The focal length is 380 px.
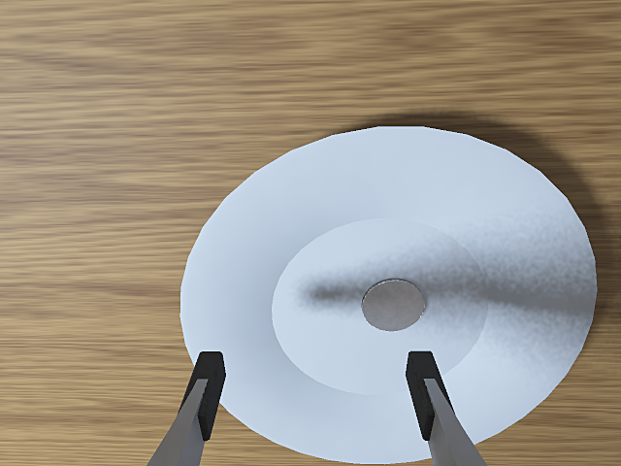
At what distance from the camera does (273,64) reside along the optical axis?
12.4 cm

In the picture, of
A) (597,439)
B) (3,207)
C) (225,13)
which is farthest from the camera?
(597,439)

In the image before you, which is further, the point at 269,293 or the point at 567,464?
the point at 567,464

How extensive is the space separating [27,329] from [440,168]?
0.633ft

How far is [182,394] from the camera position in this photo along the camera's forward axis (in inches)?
7.45

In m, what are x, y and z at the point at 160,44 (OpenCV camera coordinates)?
(-0.049, -0.062, 0.123)

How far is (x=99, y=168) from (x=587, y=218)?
0.611ft

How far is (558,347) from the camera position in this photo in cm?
15.4

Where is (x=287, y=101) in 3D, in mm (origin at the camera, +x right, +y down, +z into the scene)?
(-8, -45, 129)

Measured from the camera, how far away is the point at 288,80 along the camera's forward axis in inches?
4.97

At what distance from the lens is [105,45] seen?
0.404 feet

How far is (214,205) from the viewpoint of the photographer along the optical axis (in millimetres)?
146

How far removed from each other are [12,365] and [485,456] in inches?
9.75

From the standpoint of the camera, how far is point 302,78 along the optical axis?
0.126 meters

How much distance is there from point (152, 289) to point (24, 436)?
13.1cm

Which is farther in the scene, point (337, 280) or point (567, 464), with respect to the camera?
point (567, 464)

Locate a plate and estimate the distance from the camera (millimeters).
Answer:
(363, 232), 145 millimeters

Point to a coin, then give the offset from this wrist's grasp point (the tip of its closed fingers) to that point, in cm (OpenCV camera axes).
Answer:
(393,304), offset (3.3, -1.4, 2.9)

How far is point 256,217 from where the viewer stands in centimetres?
13.4
